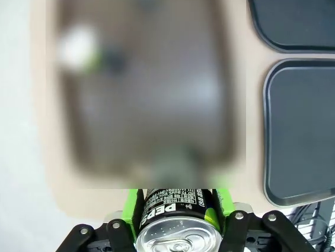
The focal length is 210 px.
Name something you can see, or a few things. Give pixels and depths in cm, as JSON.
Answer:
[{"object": "Pepsi can", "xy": [177, 232], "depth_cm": 9.6}]

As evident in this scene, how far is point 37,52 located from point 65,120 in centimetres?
15.3

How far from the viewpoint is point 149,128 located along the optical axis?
0.356 meters

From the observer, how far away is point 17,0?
339 mm

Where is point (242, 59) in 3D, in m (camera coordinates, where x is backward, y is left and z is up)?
(-0.323, -0.121, 0.108)

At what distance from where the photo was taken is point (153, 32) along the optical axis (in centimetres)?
32.7

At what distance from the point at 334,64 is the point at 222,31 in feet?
0.734

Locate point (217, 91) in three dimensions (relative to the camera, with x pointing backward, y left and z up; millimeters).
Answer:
(-333, -80, 55)

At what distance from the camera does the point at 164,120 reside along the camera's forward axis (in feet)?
1.151

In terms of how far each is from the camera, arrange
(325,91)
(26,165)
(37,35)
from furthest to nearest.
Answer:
(26,165) → (37,35) → (325,91)

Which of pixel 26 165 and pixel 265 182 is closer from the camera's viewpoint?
pixel 265 182

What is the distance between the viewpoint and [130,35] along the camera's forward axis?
33.1cm

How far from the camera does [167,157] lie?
0.361 m

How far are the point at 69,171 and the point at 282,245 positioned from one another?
40.6cm

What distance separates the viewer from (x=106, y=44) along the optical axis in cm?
33.8

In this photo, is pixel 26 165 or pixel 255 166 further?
pixel 26 165

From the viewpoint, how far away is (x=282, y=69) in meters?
0.314

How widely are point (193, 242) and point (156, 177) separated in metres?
0.275
